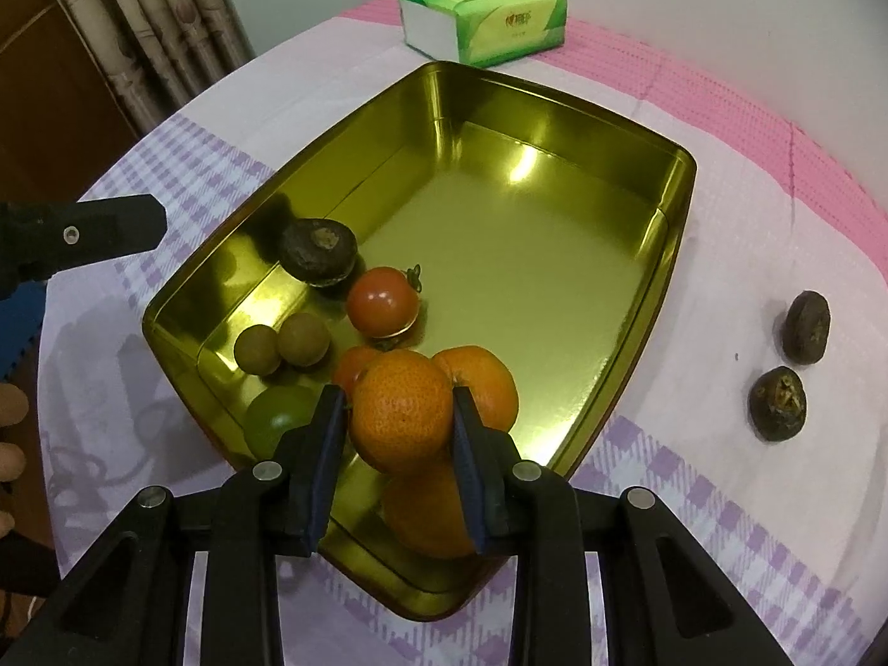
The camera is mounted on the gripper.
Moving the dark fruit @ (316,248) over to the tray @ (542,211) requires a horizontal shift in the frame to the right.
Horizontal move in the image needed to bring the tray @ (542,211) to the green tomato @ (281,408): left.
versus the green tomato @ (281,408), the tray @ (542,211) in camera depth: farther
